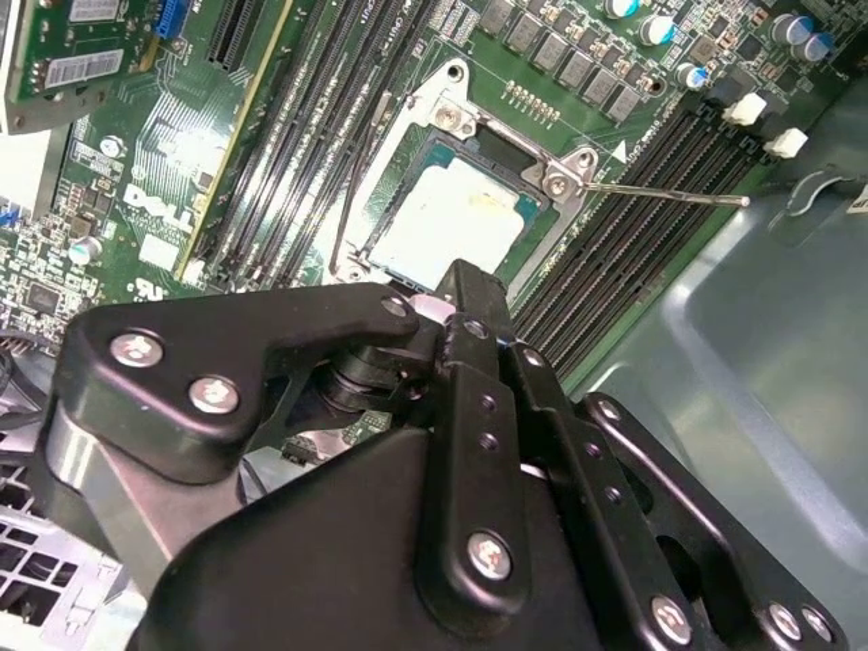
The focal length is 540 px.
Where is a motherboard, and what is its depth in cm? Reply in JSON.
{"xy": [269, 143], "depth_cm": 19.0}
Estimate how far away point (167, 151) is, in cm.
19.3
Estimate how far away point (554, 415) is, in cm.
10.5
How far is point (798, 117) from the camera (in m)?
0.19
